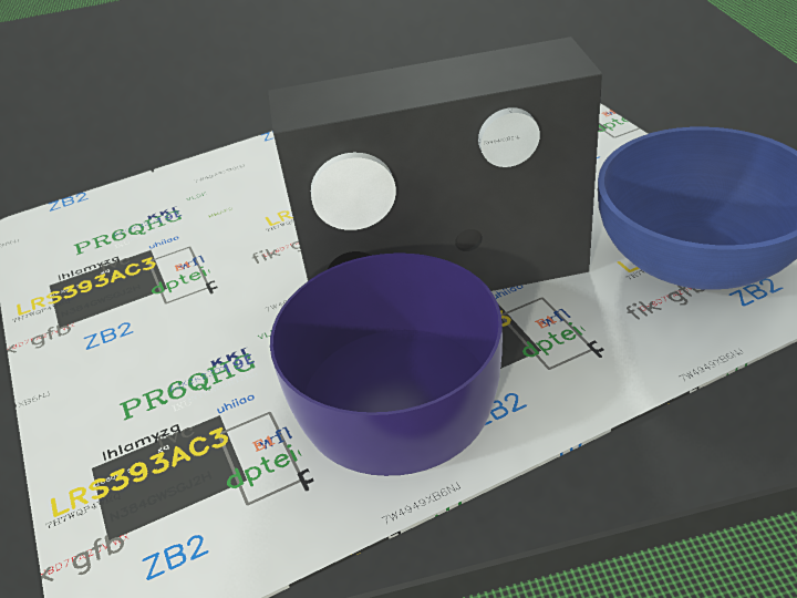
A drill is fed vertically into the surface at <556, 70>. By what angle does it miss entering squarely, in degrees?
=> 0
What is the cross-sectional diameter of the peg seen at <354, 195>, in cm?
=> 5.1
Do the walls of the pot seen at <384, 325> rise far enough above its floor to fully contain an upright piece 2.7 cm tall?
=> yes
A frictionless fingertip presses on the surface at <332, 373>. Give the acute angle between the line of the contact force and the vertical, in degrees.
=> 0
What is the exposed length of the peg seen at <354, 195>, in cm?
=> 0.6
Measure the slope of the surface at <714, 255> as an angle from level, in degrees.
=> 90
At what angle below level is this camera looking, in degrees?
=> 41
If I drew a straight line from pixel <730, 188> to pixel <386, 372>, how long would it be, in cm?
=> 28.6
